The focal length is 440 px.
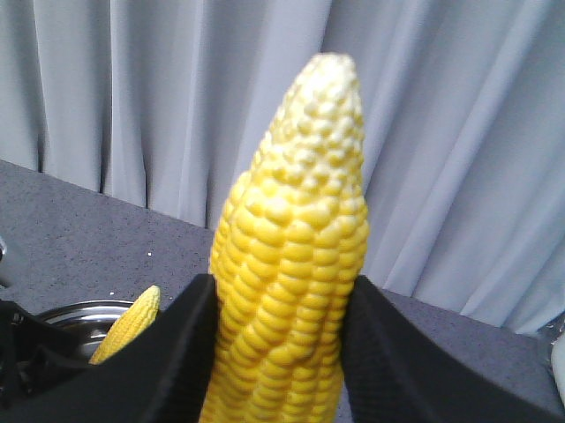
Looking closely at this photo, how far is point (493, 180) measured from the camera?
1.973ft

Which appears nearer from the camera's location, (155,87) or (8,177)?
(155,87)

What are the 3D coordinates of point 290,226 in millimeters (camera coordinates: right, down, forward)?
(1, 7, 97)

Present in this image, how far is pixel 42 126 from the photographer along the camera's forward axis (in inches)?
30.18

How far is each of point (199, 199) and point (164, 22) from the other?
0.907ft

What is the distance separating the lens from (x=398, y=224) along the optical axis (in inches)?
26.57

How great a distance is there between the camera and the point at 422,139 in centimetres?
60.3

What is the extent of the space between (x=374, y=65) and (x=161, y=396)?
557mm

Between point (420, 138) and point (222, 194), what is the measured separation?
0.33 meters

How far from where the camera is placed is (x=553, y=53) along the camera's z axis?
0.51 meters

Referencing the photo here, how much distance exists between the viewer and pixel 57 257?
0.64 m

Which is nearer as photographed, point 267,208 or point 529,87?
point 267,208

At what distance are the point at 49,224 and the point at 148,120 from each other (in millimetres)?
228

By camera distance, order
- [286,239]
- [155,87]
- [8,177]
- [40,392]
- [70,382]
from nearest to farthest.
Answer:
[70,382] < [286,239] < [40,392] < [155,87] < [8,177]

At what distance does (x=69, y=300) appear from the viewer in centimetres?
58.5

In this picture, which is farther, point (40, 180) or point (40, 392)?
point (40, 180)

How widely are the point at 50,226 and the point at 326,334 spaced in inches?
27.43

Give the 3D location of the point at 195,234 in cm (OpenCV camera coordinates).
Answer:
(-15.1, 6.5, 74.1)

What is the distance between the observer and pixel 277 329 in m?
0.10

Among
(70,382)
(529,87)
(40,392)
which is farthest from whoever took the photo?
(529,87)

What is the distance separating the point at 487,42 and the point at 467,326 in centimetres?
42.2

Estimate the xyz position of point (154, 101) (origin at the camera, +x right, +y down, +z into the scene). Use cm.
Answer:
(-20.3, -14.8, 68.0)

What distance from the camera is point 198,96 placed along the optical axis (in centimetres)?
61.5
